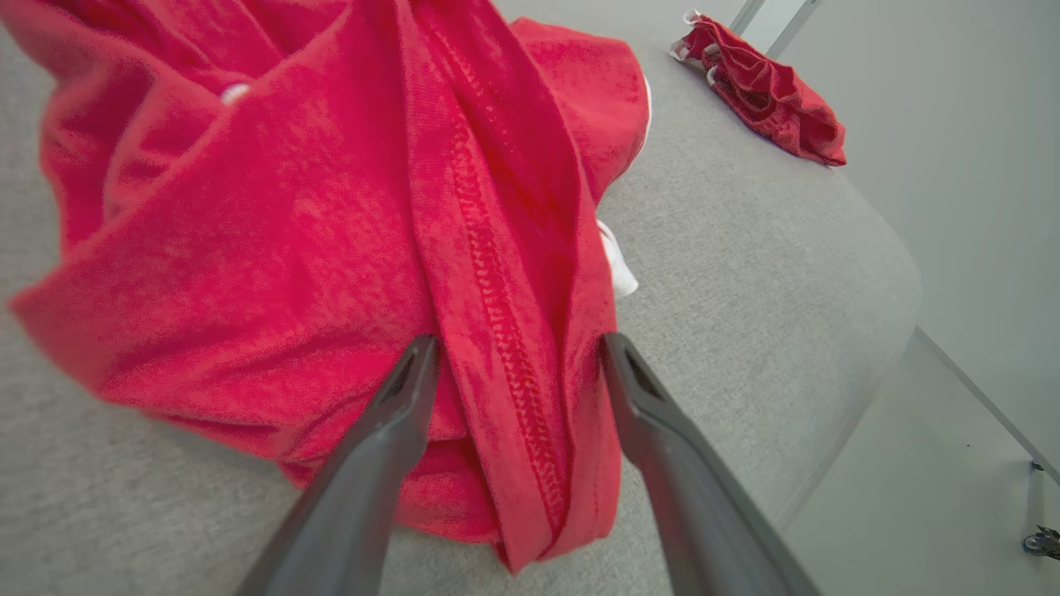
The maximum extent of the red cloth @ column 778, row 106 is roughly 20.7 cm.
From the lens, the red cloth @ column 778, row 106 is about 34.8 cm away.
